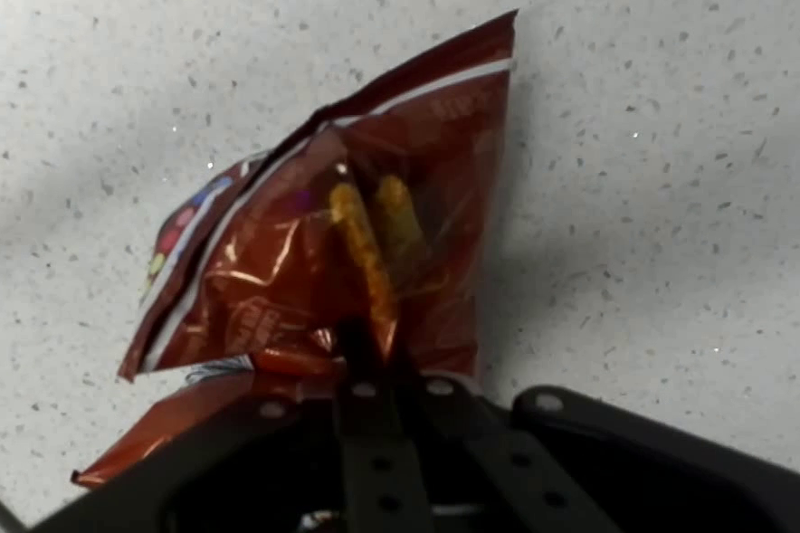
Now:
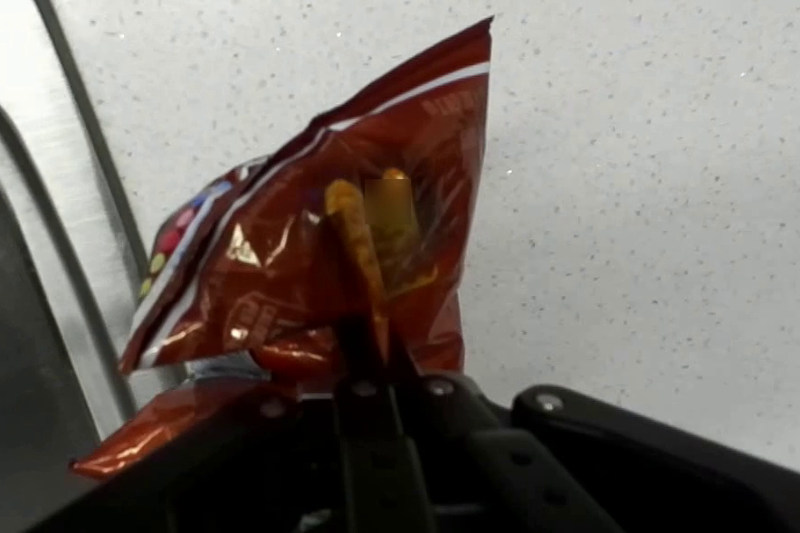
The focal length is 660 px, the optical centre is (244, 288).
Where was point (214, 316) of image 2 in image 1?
moved
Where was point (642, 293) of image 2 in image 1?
[601, 103]
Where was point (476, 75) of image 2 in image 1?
moved
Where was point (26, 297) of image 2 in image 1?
out of view
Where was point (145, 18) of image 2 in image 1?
out of view
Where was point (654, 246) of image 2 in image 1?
[604, 9]
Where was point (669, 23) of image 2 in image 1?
out of view
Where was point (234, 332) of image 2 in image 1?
moved
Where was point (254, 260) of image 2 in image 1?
moved
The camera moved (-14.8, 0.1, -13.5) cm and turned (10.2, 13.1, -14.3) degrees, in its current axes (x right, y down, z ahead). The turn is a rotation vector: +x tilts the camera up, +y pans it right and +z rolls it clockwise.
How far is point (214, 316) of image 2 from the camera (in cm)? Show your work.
In image 1: it moved, so can't triangulate
Estimated depth ≈ 14.4 cm
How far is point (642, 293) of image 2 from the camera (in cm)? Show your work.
In image 1: (601, 103)
Lens distortion: small
Corrected for the turn = (601, 103) rotated by (-10.2, -13.1, 14.3) degrees = (437, 300)
Disparity in x = 437 - 642 = -205 px
Pixels from centre = 437 - 244 = 193 px
Depth = (focal length * move right - pixels from centre * move ahead) / disparity = (660 * (-14.8) - 193 * (-13.5)) / (-205) = (-9768 - (-2605.5)) / (-205) = -7162.5 / (-205) = 34.9 cm
